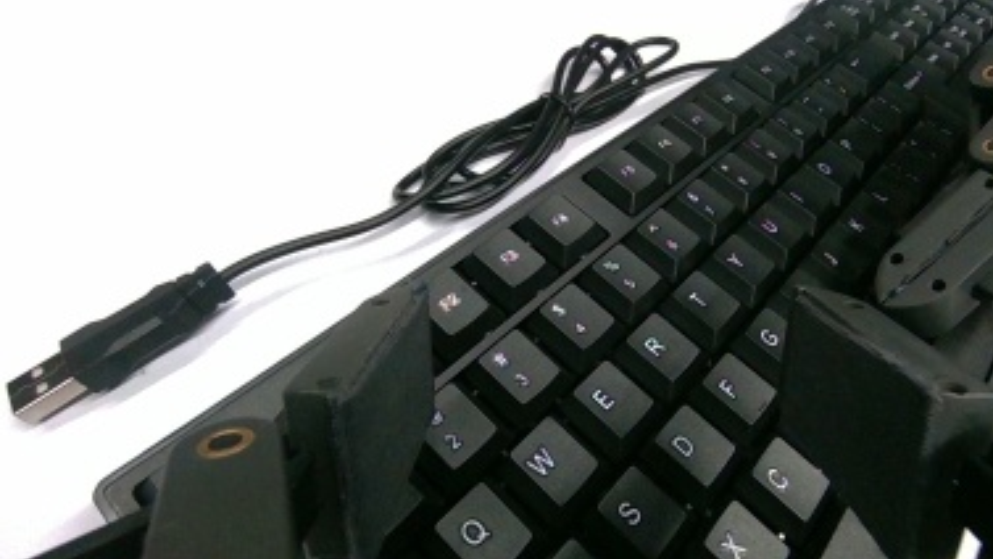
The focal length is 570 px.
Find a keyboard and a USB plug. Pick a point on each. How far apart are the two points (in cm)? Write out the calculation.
Keyboard: at (615, 486), depth: about 11.2 cm
USB plug: at (117, 344), depth: about 12.3 cm
Difference in the image plane: about 11.1 cm
Depth difference = 12.3 - 11.2 = 1.1 cm
Straight-line distance = sqrt(difference in the image plane^2 + depth difference^2) = sqrt(11.1^2 + 1.1^2) = 11.2 cm
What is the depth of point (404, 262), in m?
0.160
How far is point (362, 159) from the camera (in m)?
0.181
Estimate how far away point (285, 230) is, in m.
0.160
